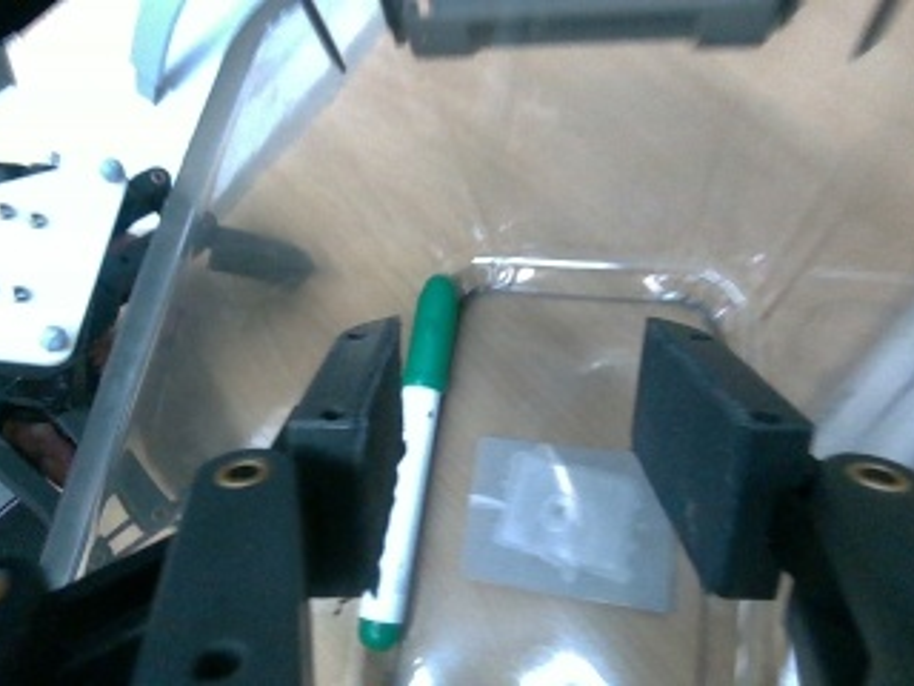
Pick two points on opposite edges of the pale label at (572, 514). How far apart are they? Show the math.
Real size ≈ 5.1 cm
Endpoints: (565, 595), (579, 447)
Apparent size = sqrt((579 - 565)^2 + (595 - 447)^2) = 149 px
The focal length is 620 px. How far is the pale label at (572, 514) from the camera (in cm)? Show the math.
Distance = focal length * real size / apparent size = 620 * 5.1 / 149 = 21.2 cm
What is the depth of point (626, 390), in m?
0.231
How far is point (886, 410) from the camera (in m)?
0.196
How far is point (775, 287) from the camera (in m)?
0.230
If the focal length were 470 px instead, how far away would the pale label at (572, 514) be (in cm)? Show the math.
Distance = focal length * real size / apparent size = 470 * 5.1 / 149 = 16.1 cm
